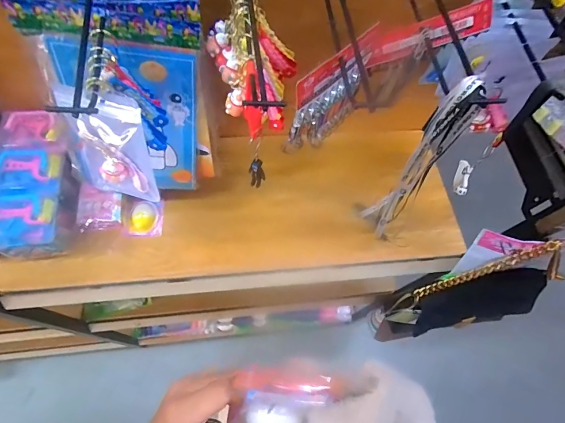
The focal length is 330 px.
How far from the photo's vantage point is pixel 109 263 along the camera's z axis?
59.7cm

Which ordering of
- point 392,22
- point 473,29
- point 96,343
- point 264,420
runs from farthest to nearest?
point 96,343 > point 392,22 > point 473,29 > point 264,420

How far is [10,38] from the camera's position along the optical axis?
56.6 centimetres

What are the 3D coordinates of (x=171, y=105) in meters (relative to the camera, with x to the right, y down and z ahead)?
(-0.165, -0.157, 0.493)

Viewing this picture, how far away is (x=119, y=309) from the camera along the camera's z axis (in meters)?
0.882

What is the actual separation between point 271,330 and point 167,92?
43.99 inches

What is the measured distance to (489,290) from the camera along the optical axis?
2.260 feet

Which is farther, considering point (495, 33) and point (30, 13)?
point (495, 33)

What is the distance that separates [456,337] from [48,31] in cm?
239.1

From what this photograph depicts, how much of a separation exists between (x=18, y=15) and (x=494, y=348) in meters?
2.513

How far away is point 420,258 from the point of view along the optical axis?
0.673 meters

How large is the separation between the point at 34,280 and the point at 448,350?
2.256 metres

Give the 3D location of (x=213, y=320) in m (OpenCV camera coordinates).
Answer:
(-0.263, 0.414, 1.248)

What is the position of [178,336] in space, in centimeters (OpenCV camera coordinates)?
(-39.0, 47.0, 122.1)

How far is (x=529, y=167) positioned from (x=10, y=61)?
0.881 metres

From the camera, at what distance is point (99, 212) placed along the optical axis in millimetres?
603

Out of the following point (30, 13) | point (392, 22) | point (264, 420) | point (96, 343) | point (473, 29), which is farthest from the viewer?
point (96, 343)

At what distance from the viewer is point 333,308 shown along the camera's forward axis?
1.316m

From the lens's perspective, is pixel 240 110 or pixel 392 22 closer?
pixel 240 110

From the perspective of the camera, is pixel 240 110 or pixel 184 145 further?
pixel 184 145

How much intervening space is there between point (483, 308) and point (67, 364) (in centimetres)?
156.3

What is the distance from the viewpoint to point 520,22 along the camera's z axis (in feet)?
1.500

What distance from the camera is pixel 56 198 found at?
563 millimetres
